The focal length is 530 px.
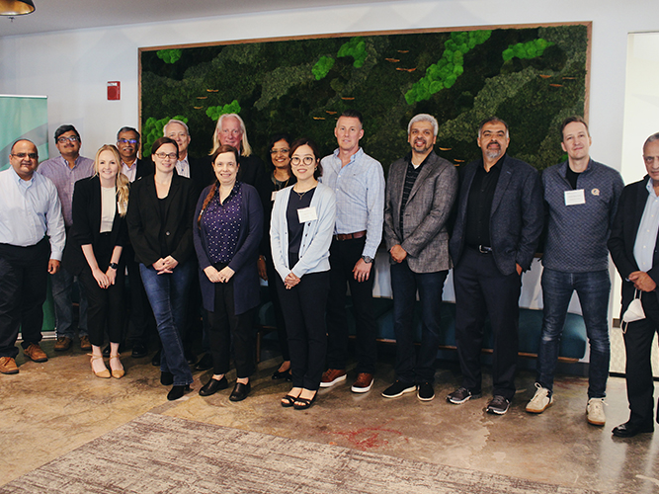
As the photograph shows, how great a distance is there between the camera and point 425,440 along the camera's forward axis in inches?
116

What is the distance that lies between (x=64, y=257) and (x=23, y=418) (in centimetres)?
126

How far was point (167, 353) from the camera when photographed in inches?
143

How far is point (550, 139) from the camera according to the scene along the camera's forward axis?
13.7 feet

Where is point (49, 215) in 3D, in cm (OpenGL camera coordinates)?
(-220, 25, -426)

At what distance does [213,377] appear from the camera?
3657 mm

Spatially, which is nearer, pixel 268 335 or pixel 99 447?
pixel 99 447

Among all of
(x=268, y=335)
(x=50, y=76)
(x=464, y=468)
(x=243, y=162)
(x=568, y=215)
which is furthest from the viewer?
(x=50, y=76)

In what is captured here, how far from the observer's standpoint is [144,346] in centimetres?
448

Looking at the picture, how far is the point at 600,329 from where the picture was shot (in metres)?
3.24

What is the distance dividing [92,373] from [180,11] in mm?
3245

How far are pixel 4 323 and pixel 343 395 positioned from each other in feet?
8.82

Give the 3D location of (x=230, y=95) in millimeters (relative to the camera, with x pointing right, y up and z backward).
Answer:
(-932, 1432, -5070)

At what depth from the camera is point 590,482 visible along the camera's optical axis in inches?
99.3

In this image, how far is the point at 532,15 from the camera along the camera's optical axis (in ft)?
13.6

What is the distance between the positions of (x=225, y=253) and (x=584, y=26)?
3.18m

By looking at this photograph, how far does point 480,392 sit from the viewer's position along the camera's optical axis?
3.61m

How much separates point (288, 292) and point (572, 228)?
5.85 feet

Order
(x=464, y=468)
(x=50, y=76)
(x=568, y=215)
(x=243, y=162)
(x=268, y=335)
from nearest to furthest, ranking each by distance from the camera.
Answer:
(x=464, y=468), (x=568, y=215), (x=243, y=162), (x=268, y=335), (x=50, y=76)

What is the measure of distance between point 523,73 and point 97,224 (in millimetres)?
3439

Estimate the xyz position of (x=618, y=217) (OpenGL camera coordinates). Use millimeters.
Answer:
(1657, 167, -3029)

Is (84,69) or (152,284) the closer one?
(152,284)

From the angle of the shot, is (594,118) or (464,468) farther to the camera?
(594,118)
